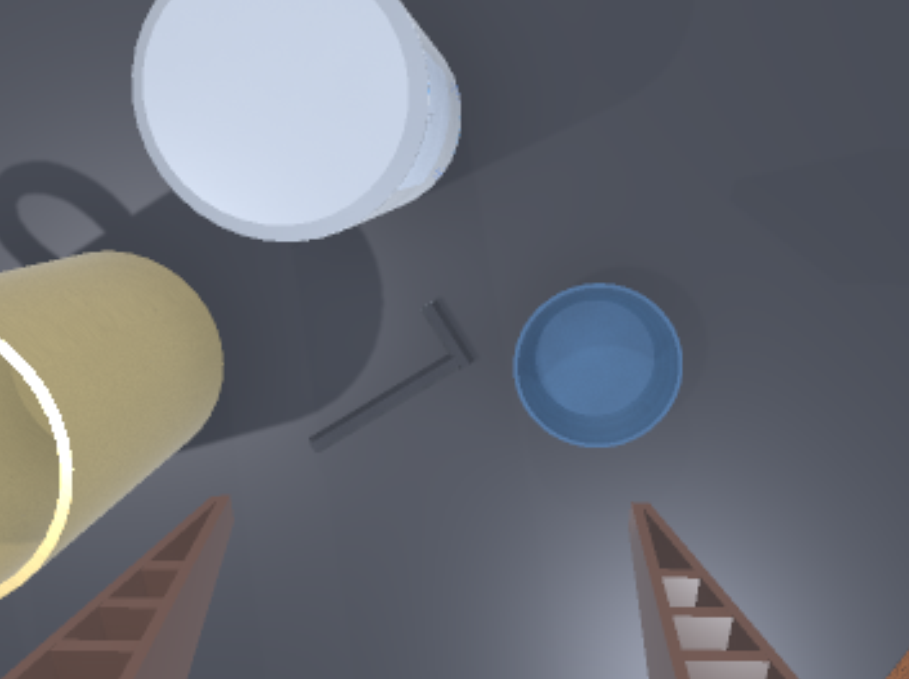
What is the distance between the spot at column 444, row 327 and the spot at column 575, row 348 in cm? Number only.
4.7
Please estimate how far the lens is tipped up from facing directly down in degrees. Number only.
12
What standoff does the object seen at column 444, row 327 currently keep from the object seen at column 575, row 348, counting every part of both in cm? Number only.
1.9
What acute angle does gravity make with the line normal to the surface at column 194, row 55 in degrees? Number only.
0
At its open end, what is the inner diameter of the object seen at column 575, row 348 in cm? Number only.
5.5
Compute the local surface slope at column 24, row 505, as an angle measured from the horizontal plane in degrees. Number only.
90
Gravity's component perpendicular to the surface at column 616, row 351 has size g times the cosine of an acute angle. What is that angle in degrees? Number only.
0
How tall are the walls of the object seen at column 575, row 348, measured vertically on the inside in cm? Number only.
1.3
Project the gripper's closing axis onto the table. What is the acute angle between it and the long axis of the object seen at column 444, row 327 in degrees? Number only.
33
